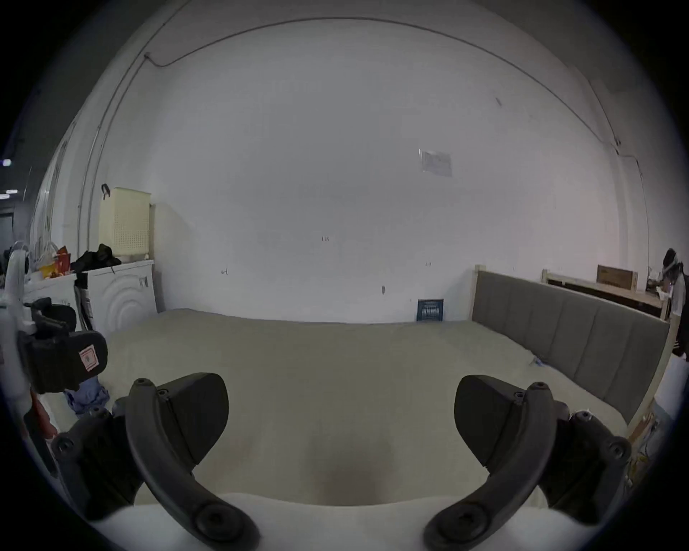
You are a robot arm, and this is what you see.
distance from camera to point [452, 323]?
A. 448.4 cm
B. 106.8 cm
C. 218.8 cm
B
In three-dimensional space, how far apart are point [332, 342] and point [348, 347]?
A. 32.9 cm
B. 16.7 cm
C. 8.4 cm
D. 4.3 cm
C
I want to know how far point [384, 133] is from the camera.
A. 104.3 cm
B. 55.3 cm
A
Can you tell how far point [304, 442] is from the camera?
A. 252.2 cm
B. 34.0 cm
C. 129.3 cm
D. 66.3 cm
B
Need depth of point [268, 220] from the camera.
A. 110.3 cm
B. 220.3 cm
A
Tell me the distance from the viewpoint to point [301, 203].
A. 188.4 cm
B. 109.5 cm
B
Depth of point [348, 347] from the viewer?
A. 39.3 cm
B. 82.3 cm
C. 9.0 cm
D. 18.8 cm
B
